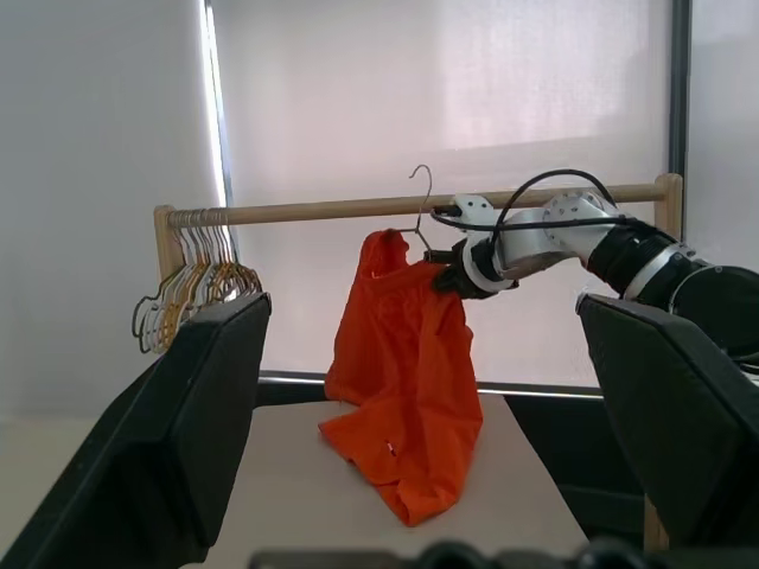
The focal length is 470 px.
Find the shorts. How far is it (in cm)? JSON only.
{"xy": [404, 366], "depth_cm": 66.3}
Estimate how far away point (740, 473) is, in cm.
6.2
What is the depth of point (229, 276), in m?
0.823
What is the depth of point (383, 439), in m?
0.596
